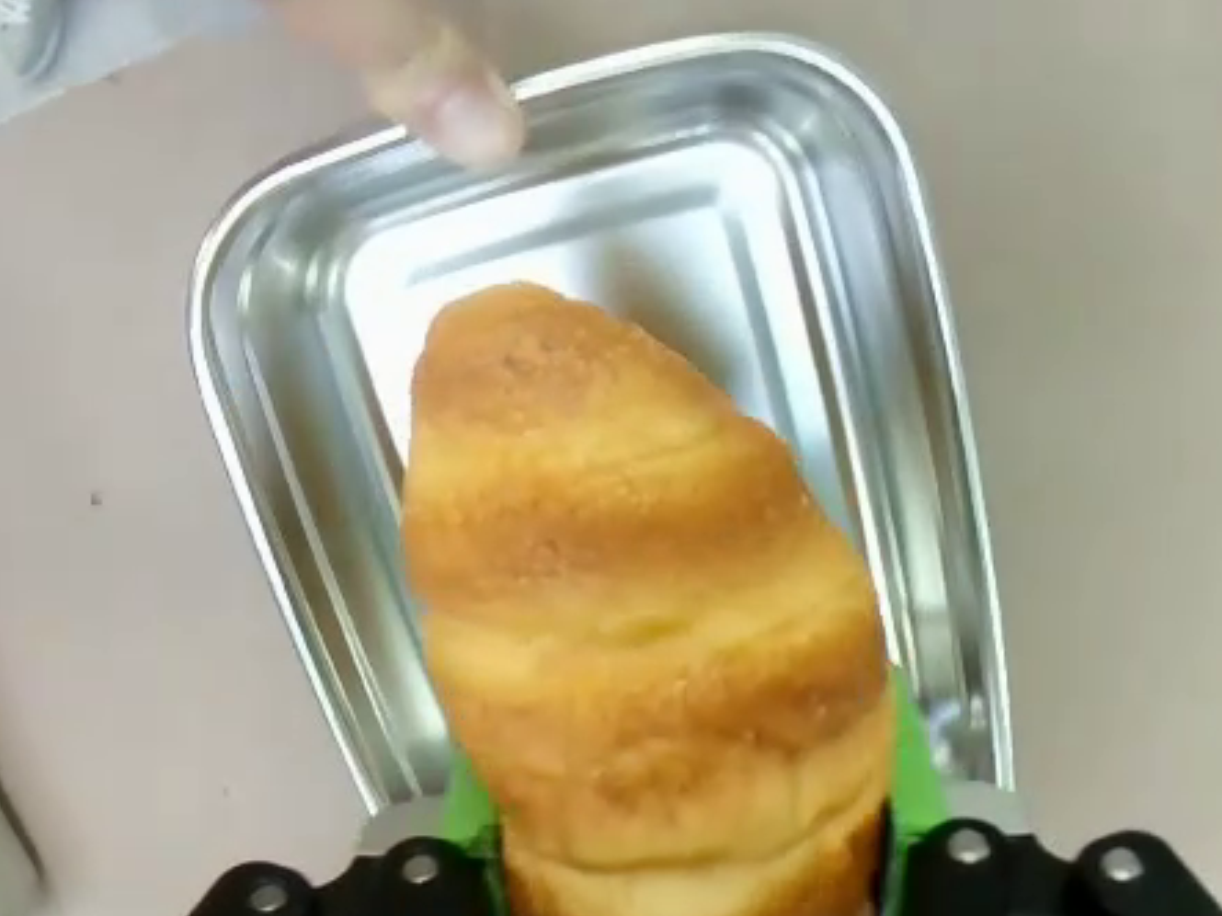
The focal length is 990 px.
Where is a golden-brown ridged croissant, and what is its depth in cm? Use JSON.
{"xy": [641, 646], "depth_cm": 10.2}
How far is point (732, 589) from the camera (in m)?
0.105
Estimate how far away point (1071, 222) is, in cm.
21.3
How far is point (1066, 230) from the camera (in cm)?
21.4
